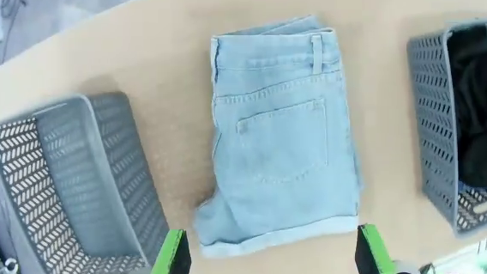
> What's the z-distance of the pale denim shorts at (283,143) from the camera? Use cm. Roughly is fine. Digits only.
44
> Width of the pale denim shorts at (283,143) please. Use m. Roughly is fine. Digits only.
0.20
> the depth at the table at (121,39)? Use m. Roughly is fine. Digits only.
0.43
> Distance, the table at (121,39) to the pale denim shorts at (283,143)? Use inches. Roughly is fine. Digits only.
12
